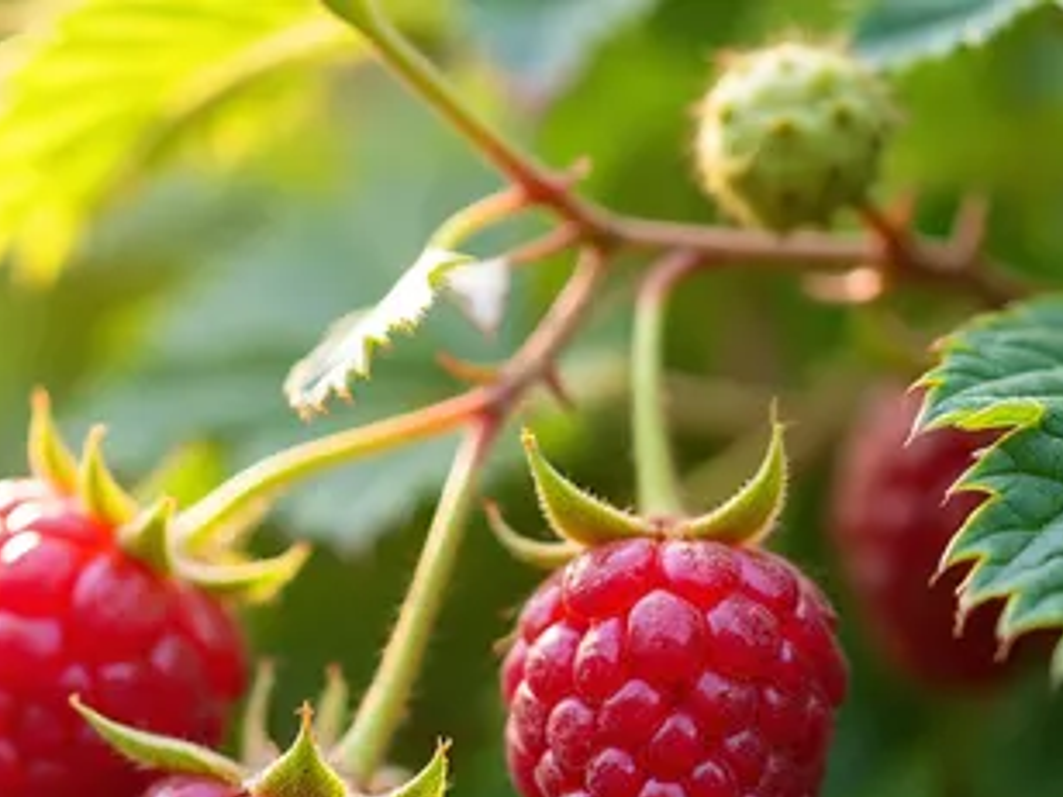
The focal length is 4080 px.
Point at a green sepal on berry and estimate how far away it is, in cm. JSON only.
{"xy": [329, 788], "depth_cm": 22.3}
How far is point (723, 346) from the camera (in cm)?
30.8
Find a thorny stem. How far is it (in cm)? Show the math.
Pixel: (453, 519)
Endpoints: (350, 767), (591, 250)
Span in pixels = √((591 − 350)² + (767 − 250)²) = 570 px
Real span ≈ 3.2 cm
Depth = focal length × real span ÷ span in pixels = 4080 × 3.2 ÷ 570 = 22.9 cm
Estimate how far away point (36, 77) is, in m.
0.254
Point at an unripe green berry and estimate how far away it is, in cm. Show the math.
Pixel: (792, 136)
Endpoints: (702, 184), (881, 84)
Span in pixels = √((881 − 702)² + (184 − 84)²) = 205 px
Real span ≈ 1.2 cm
Depth = focal length × real span ÷ span in pixels = 4080 × 1.2 ÷ 205 = 23.9 cm
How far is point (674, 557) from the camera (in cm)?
22.3
